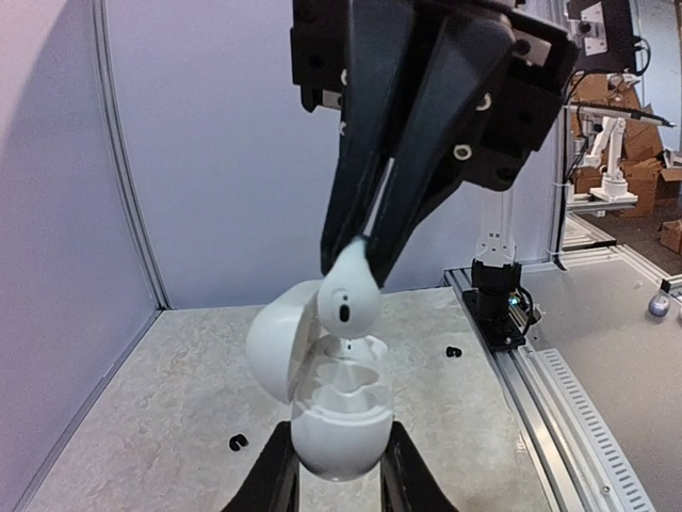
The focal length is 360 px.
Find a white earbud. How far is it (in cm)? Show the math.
Position in the image: (348, 296)
Edges: (348, 244), (348, 338)
Size in the image = 338 - 244 = 94 px
Physical size ≈ 1.9 cm
Distance = focal length * physical size / size in the image = 360 * 1.9 / 94 = 7.3 cm
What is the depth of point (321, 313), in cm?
7.0
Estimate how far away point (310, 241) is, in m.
0.82
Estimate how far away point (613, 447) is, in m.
0.33
